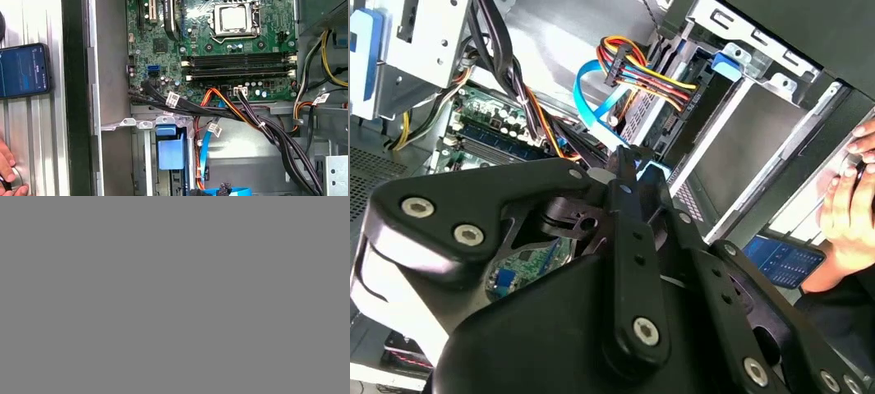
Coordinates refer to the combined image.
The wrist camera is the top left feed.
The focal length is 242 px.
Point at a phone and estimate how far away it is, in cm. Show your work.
Position in the image: (24, 70)
Opposite edges: (21, 45), (27, 96)
Apparent size = sqrt((27 - 21)^2 + (96 - 45)^2) = 51 px
Real size ≈ 8.1 cm
Depth = focal length * real size / apparent size = 242 * 8.1 / 51 = 38.4 cm
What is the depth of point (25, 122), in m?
0.387
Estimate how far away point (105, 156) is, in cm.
27.0
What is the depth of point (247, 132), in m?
0.368
